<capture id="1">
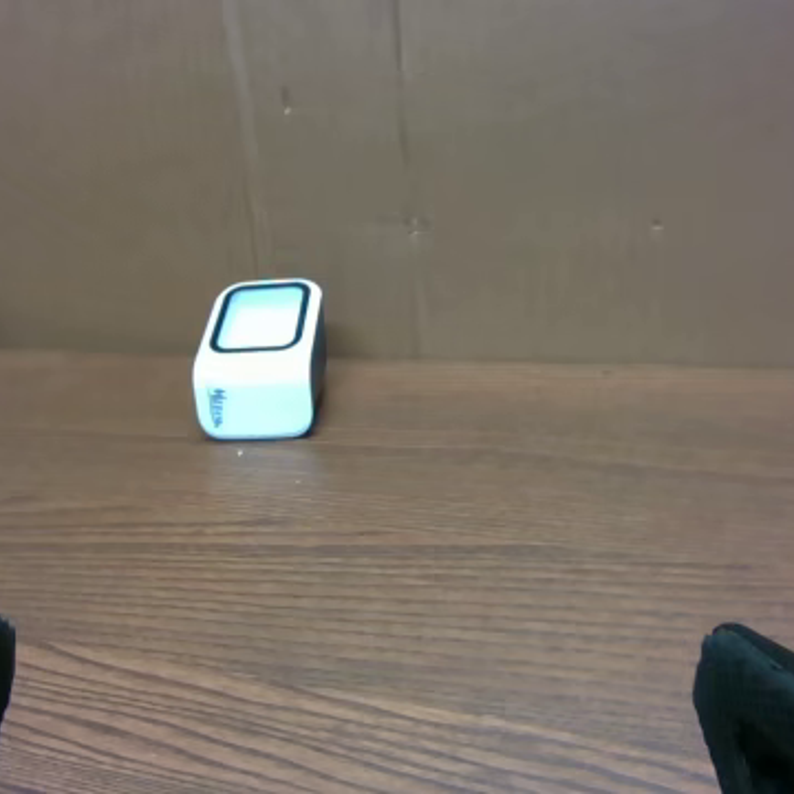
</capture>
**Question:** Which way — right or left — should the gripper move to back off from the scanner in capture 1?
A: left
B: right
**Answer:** B

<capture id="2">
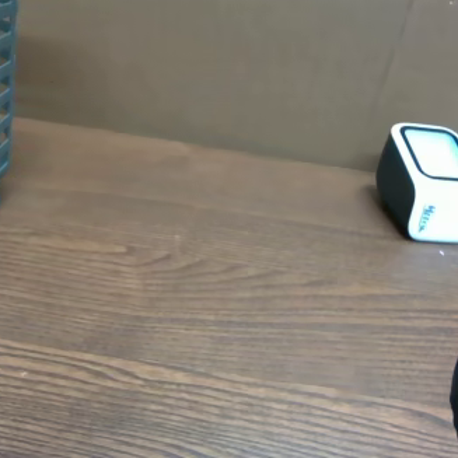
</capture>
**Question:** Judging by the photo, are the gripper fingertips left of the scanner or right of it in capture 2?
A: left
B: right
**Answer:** A

